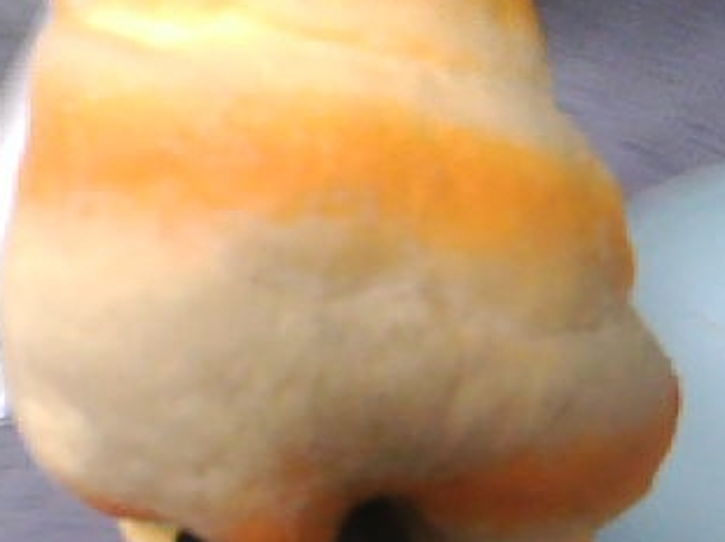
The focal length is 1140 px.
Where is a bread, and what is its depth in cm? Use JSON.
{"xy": [319, 272], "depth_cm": 10.4}
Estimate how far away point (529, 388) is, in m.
0.11
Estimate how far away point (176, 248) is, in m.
0.10
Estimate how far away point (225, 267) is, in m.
0.10
